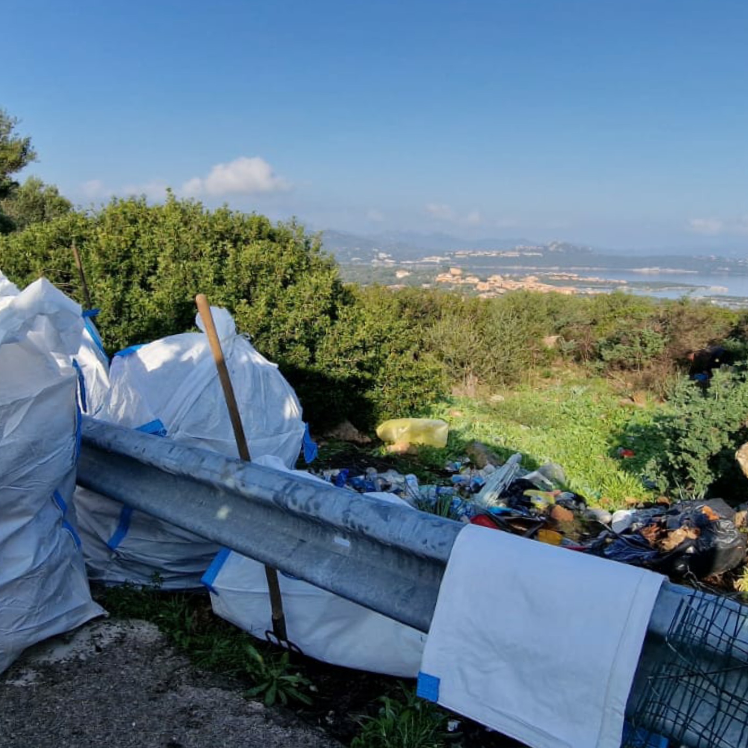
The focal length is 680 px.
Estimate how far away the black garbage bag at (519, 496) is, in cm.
518.0
